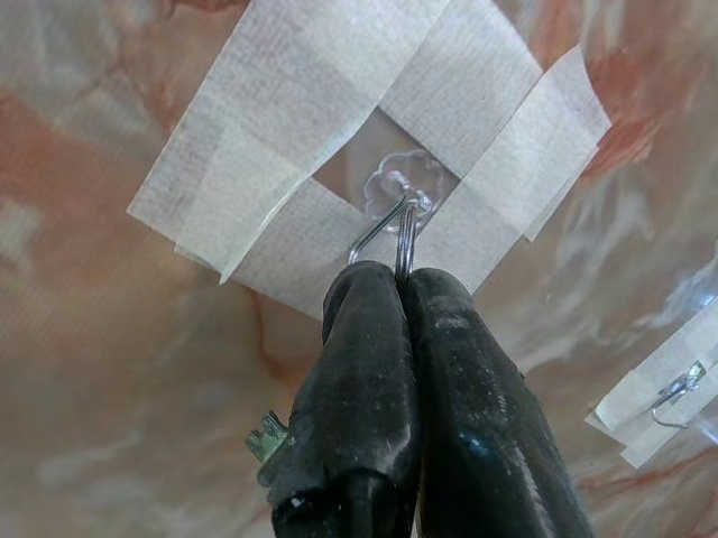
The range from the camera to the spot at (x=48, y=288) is 4 in.
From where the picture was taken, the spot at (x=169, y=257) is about 4 in away.
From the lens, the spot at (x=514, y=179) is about 5 in away.
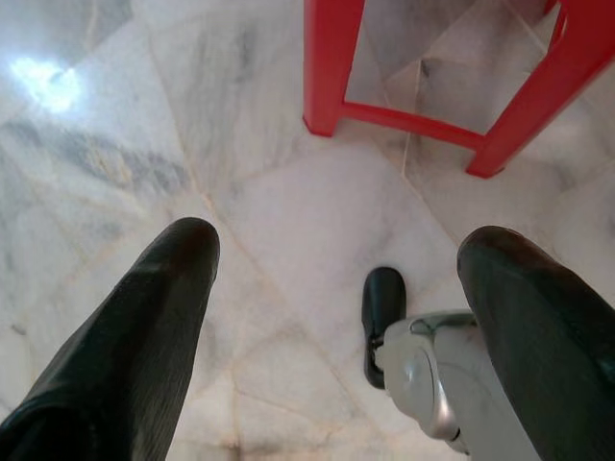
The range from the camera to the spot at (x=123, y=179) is 27 in.
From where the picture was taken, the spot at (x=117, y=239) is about 27 in away.
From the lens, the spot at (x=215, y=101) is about 27 in away.
